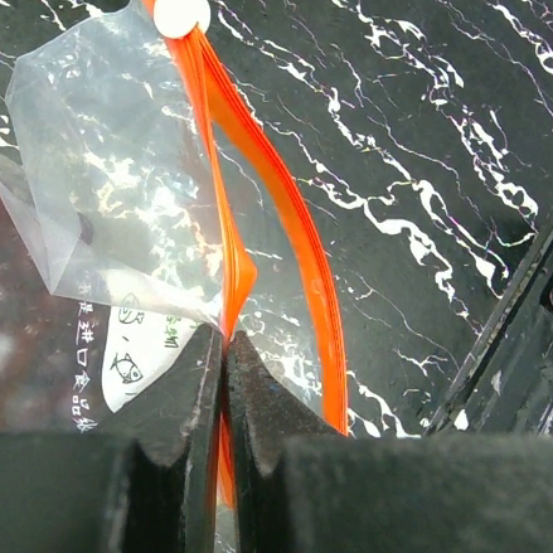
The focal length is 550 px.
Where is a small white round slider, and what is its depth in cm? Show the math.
Position in the image: (183, 6)
Edges: (154, 10), (209, 10)
Apparent size = 209 - 154 = 55 px
Actual size ≈ 1.7 cm
Depth = focal length * actual size / apparent size = 550 * 1.7 / 55 = 17.0 cm
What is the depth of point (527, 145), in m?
0.475
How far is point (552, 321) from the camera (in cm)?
43.9
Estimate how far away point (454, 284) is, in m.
0.417
